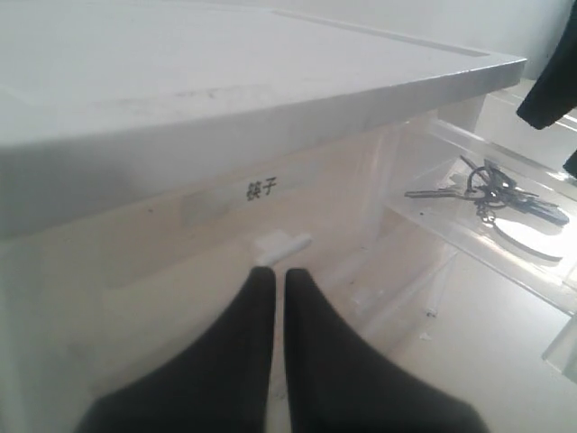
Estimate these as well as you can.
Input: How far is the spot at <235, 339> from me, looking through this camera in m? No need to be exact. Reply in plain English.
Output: Its depth is about 0.08 meters.
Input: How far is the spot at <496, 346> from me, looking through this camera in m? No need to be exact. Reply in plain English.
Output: Its depth is about 0.39 meters.
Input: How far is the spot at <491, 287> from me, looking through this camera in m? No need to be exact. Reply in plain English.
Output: Its depth is about 0.47 meters.
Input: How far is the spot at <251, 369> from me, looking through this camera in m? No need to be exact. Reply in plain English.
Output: Its depth is about 0.07 meters.
